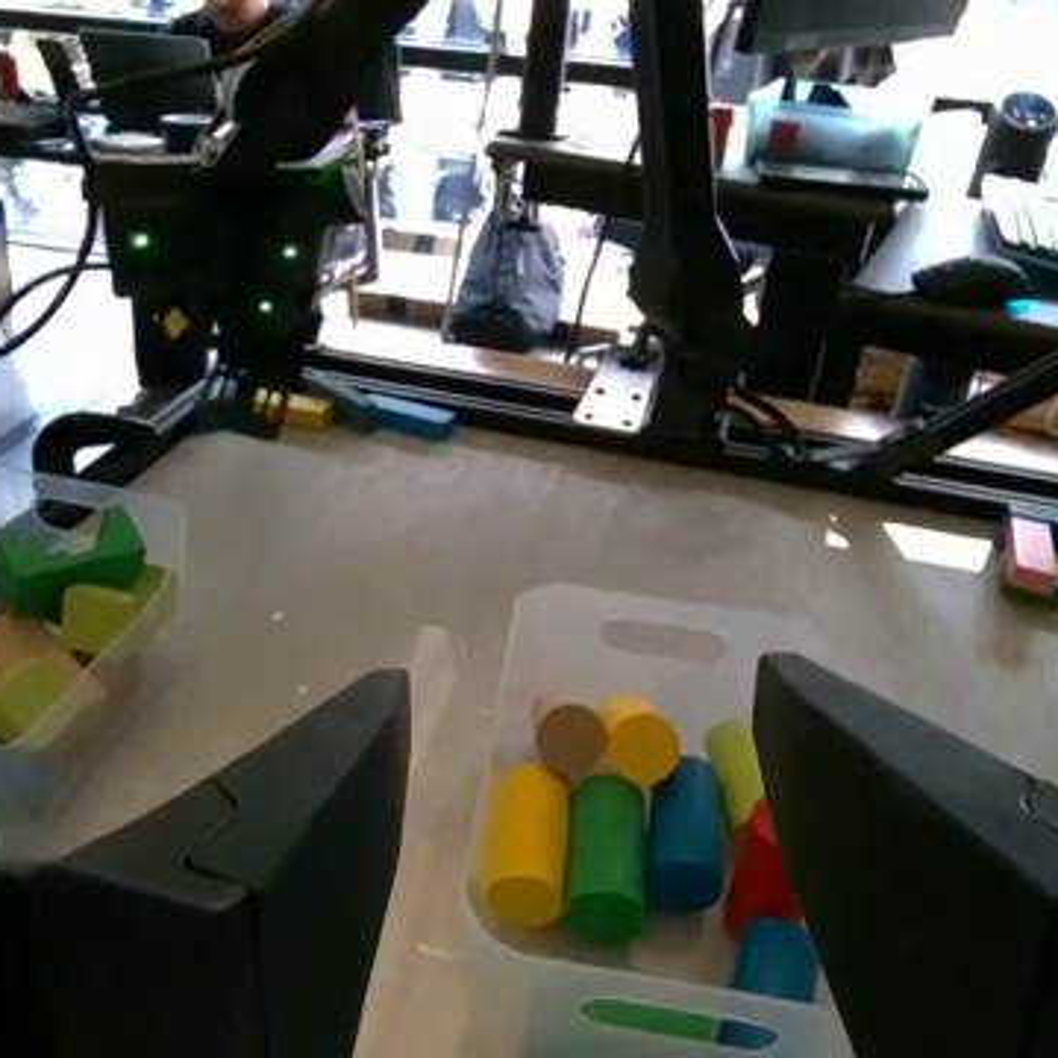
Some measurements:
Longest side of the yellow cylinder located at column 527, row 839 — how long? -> 0.063 m.
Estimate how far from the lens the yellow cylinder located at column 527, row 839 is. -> 0.368 m.
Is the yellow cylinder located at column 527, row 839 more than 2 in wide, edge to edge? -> Nope.
